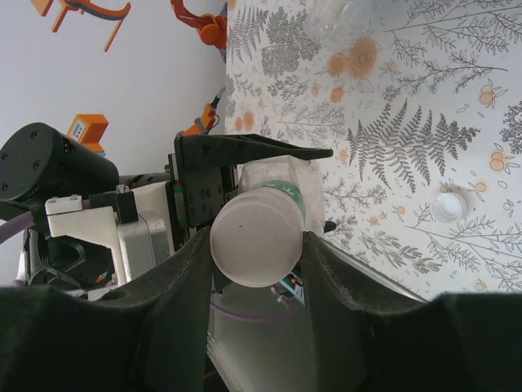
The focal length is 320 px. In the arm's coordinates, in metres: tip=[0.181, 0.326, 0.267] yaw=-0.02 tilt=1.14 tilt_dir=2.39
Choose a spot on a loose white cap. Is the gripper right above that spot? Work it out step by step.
Loose white cap: pixel (450, 206)
Spot straight below the gripper: (258, 236)
Gap right in the image: about -0.046 m (measured in the arm's xy plane; from this camera angle, the point appears right of the landing spot)
Gap up in the image: about -0.029 m (measured in the arm's xy plane; from this camera angle, the point appears above the landing spot)
Image right, in the arm's axes = (cos(yaw), sin(yaw)) = (cos(-0.02), sin(-0.02)) = (1.000, -0.020)
Image up, in the arm's axes = (-sin(yaw), cos(yaw)) = (0.020, 1.000)
Move = gap right * image right + gap up * image up = -0.046 * (1.000, -0.020) + (-0.029) * (0.020, 1.000) = (-0.047, -0.028) m
Goal = tip + move = (0.181, 0.326) + (-0.047, -0.028) = (0.134, 0.298) m
Distance to move = sqrt((-0.047)^2 + (-0.028)^2) = 0.055 m
Lined up (within 0.02 m)? 0.055 >= 0.02, so no
